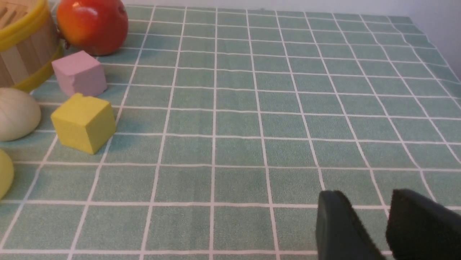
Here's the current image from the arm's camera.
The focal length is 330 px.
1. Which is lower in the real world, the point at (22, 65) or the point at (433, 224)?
The point at (22, 65).
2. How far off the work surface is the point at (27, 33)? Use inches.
2 inches.
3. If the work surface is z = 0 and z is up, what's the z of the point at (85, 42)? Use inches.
1 inch.
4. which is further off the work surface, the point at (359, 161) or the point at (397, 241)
The point at (397, 241).
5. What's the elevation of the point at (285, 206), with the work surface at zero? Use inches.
0 inches.
